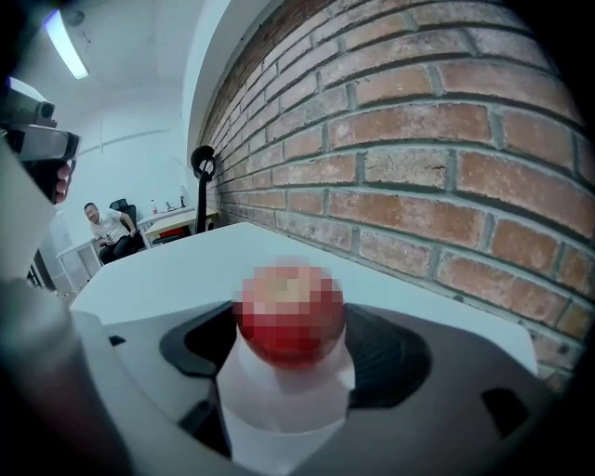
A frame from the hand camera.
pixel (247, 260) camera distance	11 in.
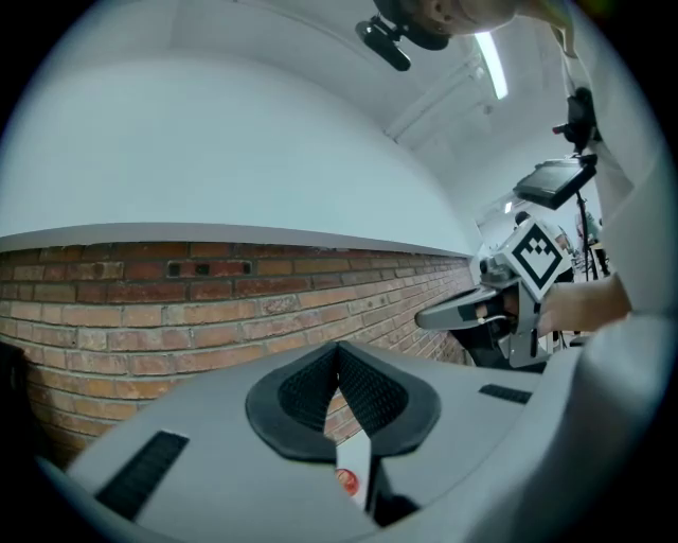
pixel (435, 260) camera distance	50 in.
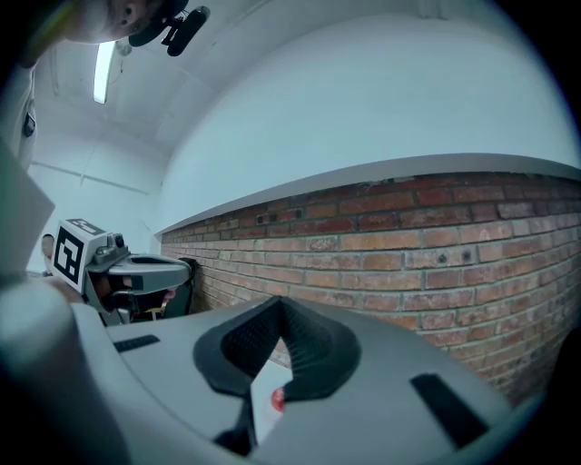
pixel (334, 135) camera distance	12 in.
